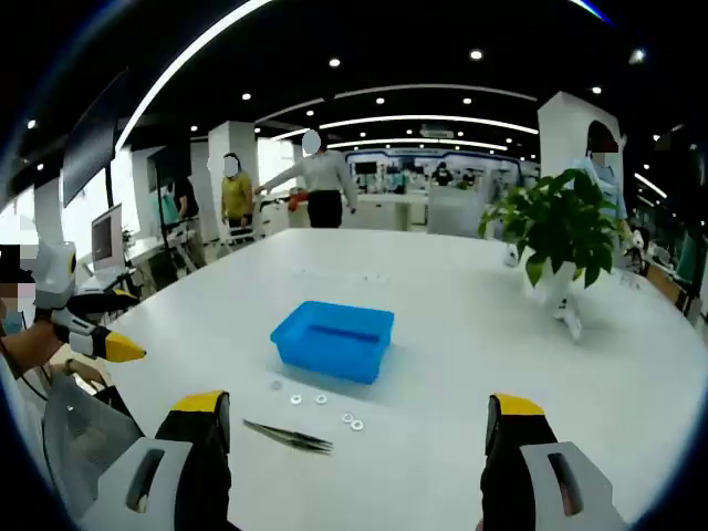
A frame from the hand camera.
Which is more close to camera, the point at column 365, row 157 or the point at column 281, row 125? point at column 281, row 125
Is the point at column 280, row 141 more remote from the camera than the point at column 268, row 115? Write 1 for yes and 0 for no. 1
How far away from the viewer does the point at column 465, row 142 sit in meters? Leave out the unit. 4.1
What is the distance between the camera and the point at column 395, row 185 in meters? Leave out the unit. 4.8
Quick one: depth of the point at column 462, row 132 in meters? Leave out the unit. 4.0
Kindly provide the distance between the point at column 395, row 185 and the point at column 280, row 141. (Unit: meters) Leave out the unit. 2.9
